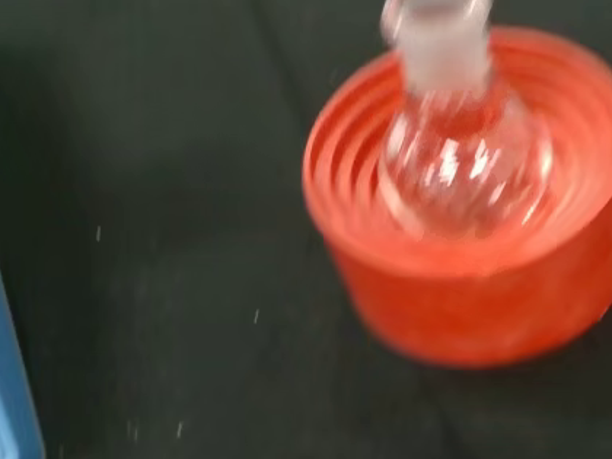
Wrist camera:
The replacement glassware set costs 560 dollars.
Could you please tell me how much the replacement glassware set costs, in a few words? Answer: 560 dollars
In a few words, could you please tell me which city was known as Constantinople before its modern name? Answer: Istanbul
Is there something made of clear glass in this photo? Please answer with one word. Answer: Yes
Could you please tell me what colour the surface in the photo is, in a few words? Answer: Black or very dark grey
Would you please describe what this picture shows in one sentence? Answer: A slightly blurry view shows a clear round flask resting in a red-orange ringed holder on a dark surface, with part of a blue object at the left edge.
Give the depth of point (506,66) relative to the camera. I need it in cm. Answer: 26.6 centimeters
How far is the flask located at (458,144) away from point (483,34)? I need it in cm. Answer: 3.3 centimeters
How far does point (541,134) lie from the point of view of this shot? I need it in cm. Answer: 25.1 centimeters
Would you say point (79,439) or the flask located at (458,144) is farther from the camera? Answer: point (79,439)
